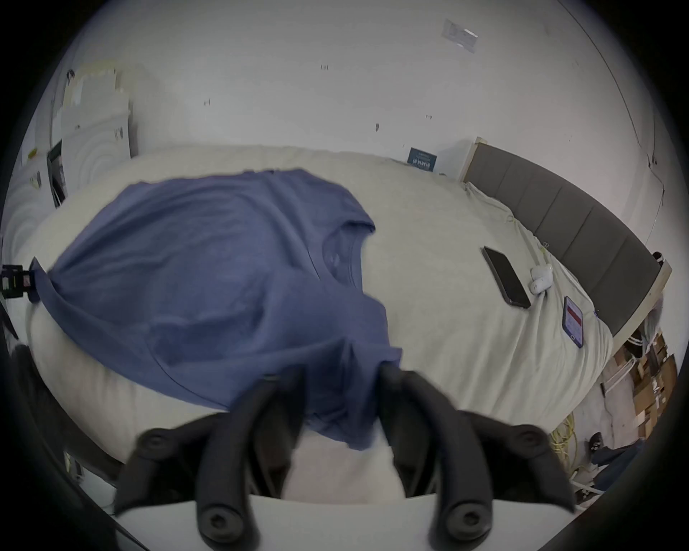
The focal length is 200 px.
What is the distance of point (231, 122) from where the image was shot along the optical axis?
80.5 cm

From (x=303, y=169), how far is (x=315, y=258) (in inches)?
13.07

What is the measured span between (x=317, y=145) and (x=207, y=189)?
81.1 cm

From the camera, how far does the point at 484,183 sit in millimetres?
828

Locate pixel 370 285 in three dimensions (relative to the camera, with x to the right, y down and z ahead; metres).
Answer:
(0.032, 0.011, 0.248)

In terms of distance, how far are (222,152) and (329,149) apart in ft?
1.871

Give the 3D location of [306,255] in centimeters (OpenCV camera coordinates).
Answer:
(-5.7, -3.2, 30.2)

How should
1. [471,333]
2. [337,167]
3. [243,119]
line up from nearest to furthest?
1. [471,333]
2. [337,167]
3. [243,119]

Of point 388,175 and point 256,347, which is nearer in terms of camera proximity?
point 256,347

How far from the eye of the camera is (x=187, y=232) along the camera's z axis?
0.968 ft

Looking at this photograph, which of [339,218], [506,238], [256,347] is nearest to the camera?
[256,347]

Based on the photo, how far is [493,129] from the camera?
0.850 meters

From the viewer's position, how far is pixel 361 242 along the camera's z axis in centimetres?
30.2

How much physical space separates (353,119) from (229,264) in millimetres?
1044

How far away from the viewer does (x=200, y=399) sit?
0.147 m

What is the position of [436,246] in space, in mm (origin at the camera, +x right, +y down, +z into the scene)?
(171, -54, 352)

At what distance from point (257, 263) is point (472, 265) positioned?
1.221 ft

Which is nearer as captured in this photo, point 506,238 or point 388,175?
point 506,238

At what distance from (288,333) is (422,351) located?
14.2 cm

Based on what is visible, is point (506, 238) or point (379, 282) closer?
point (379, 282)

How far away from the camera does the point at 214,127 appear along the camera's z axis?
79.9 cm

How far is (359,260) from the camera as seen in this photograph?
0.876ft

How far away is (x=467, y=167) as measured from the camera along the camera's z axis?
0.986 meters
